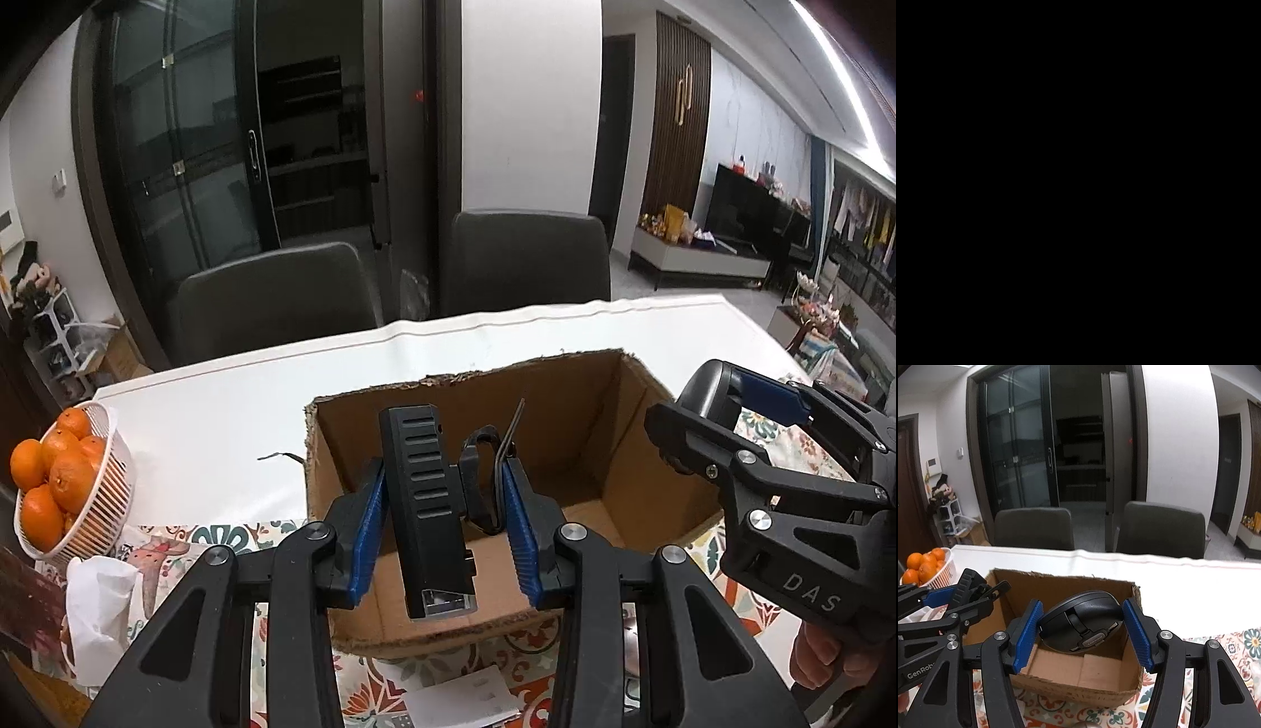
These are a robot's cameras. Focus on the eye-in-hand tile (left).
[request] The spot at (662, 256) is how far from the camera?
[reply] 1992 mm
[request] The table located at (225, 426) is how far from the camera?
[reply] 372 mm
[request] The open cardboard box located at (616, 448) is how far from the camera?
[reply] 265 mm
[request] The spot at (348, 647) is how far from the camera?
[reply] 102 mm
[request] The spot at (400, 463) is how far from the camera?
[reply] 100 mm
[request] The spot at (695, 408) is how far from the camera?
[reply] 99 mm
